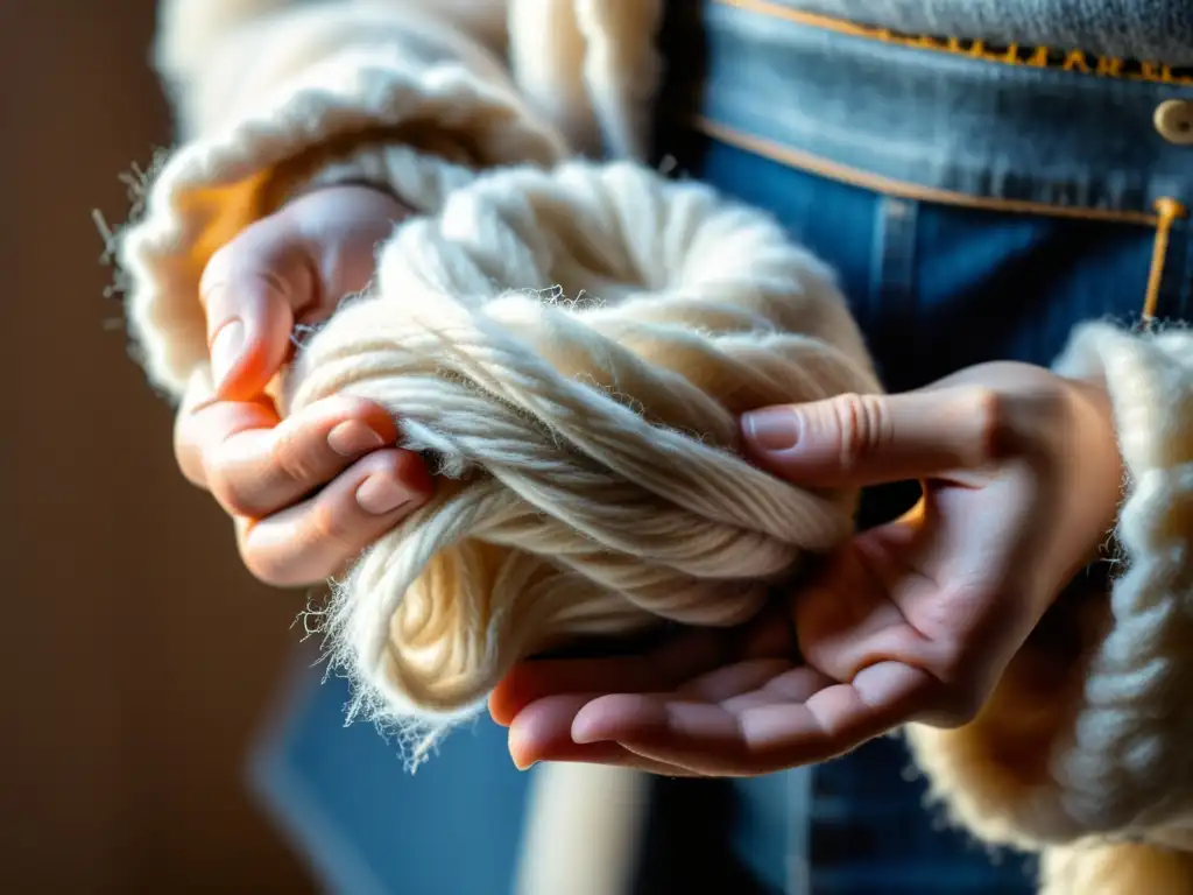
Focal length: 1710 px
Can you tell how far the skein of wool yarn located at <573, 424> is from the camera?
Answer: 0.404 meters
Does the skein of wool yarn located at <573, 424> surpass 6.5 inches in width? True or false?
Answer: False
